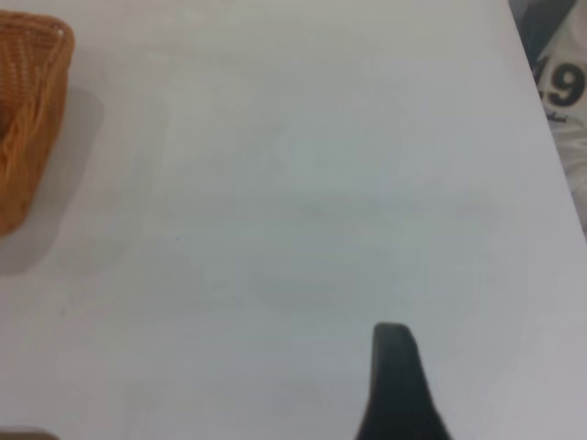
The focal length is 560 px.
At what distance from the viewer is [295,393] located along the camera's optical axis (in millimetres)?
415

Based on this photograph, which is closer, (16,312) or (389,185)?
(16,312)

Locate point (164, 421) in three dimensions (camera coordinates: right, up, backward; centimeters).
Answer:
(-8.8, -14.0, -40.0)

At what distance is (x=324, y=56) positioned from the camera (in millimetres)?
595

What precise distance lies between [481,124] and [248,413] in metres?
0.359

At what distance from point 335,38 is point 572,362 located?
1.287 ft

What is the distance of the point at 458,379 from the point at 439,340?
0.032m

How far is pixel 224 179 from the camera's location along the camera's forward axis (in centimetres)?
50.8

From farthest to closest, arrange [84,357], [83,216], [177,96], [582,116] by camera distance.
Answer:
[582,116] → [177,96] → [83,216] → [84,357]

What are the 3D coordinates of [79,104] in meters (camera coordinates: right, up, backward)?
(-0.201, 0.116, -0.541)

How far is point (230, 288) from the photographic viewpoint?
45.4cm

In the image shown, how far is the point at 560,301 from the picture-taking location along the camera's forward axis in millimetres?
467

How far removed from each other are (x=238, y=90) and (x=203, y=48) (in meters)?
0.068

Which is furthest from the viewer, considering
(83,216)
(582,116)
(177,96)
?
(582,116)

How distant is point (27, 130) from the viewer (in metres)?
0.404

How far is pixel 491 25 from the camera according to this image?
0.634 m

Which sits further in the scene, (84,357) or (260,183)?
(260,183)

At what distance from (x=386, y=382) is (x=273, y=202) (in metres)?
0.405

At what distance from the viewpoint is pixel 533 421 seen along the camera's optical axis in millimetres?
417

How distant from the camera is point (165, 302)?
1.458 ft

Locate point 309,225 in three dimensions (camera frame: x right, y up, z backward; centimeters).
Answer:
(1.8, 0.0, -48.9)

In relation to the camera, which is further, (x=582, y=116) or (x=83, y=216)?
(x=582, y=116)
